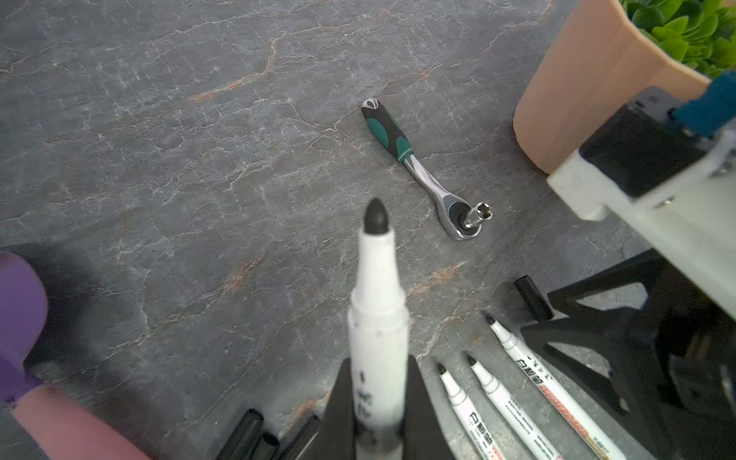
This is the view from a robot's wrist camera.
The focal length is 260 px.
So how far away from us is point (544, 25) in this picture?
~13.7 inches
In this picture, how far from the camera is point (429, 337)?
~7.9 inches
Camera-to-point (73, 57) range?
~9.5 inches
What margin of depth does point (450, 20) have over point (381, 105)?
~3.2 inches
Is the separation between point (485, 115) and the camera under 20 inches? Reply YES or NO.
YES
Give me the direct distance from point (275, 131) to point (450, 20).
~10.3 inches
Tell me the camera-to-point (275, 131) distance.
~9.5 inches
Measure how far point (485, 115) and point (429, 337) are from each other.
~8.8 inches
